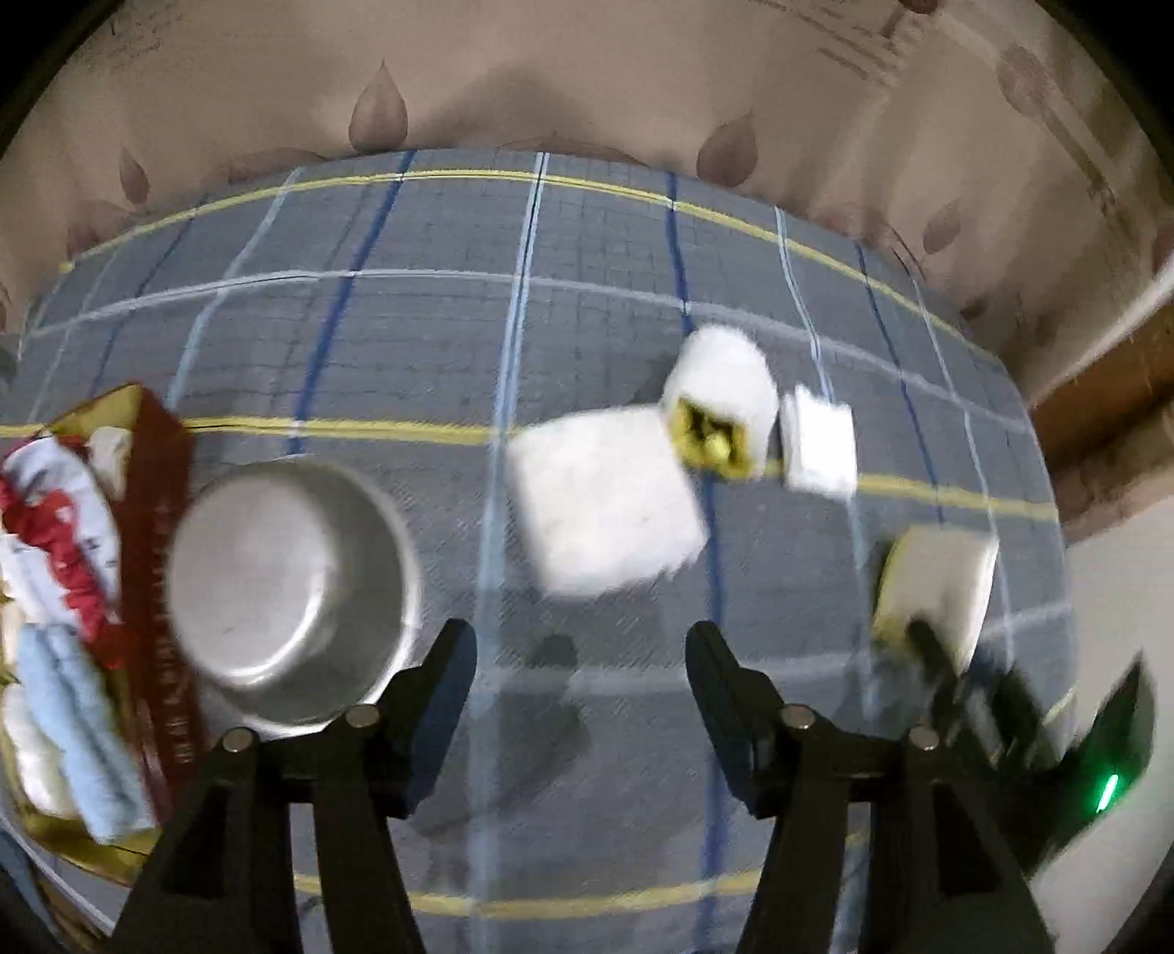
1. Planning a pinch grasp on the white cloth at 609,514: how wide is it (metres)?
0.074 m.
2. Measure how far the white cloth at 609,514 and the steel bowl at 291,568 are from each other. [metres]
0.122 m.
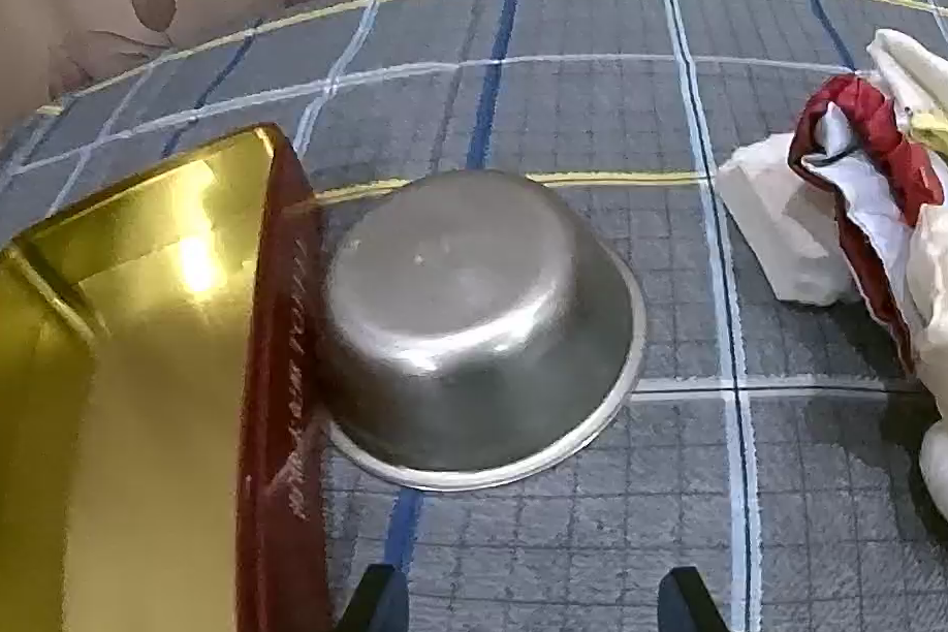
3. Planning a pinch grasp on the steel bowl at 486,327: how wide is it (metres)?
0.110 m.
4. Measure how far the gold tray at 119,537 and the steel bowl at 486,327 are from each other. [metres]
0.164 m.
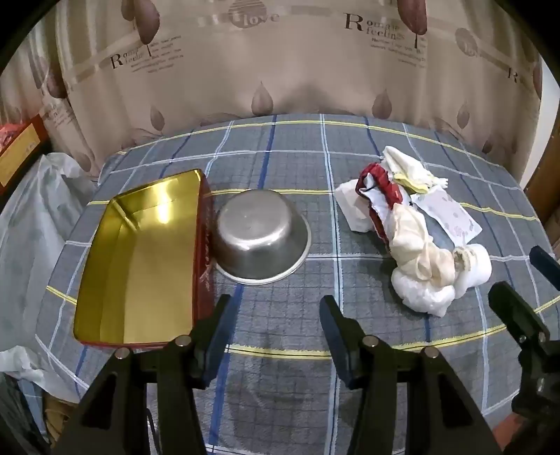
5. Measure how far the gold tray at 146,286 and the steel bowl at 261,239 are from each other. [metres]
0.162 m.
